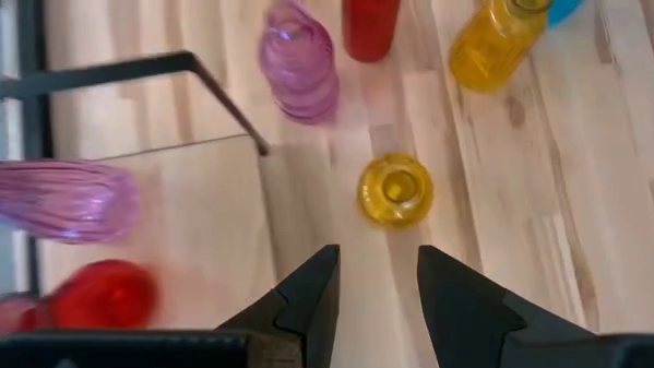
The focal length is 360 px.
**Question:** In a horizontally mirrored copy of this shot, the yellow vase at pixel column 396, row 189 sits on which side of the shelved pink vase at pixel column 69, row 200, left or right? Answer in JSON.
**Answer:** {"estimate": "left"}

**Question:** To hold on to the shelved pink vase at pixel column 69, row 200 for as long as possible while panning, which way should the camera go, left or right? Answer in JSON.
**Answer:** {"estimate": "left"}

